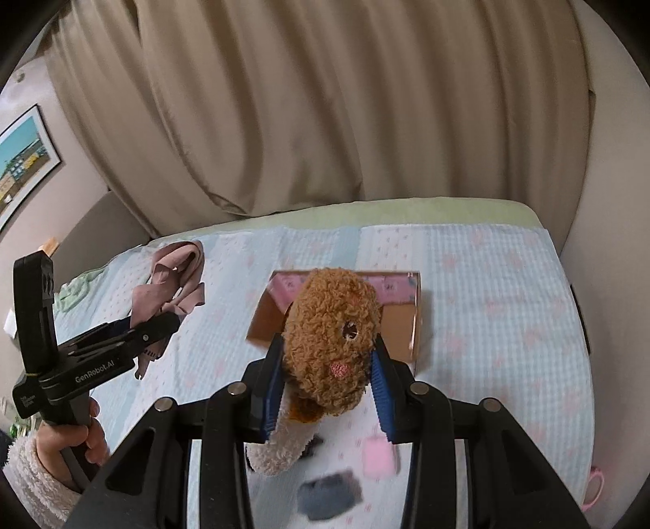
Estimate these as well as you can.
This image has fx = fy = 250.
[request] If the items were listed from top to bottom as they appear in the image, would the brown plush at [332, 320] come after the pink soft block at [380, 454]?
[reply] no
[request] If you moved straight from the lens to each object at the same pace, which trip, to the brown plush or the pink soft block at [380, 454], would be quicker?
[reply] the brown plush
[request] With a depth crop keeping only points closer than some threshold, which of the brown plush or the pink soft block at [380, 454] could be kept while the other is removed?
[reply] the brown plush
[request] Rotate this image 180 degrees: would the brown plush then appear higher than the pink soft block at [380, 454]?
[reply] no
